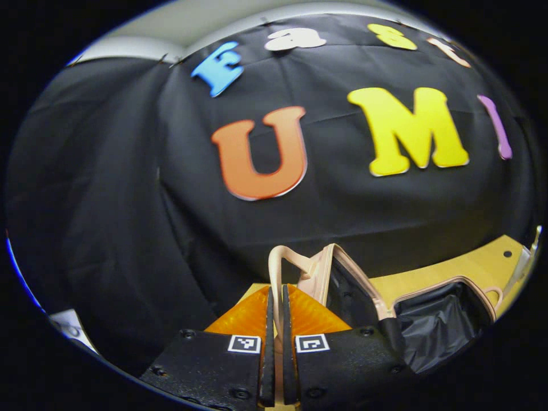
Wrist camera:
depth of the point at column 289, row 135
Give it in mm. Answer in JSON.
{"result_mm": 496}
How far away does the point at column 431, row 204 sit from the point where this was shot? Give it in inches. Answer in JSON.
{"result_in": 15.4}
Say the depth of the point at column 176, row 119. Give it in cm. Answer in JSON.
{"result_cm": 61.1}
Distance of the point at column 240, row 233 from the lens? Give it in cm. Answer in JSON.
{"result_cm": 59.9}
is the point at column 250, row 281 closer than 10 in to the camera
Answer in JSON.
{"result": false}
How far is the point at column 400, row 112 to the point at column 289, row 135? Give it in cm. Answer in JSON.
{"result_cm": 36.5}
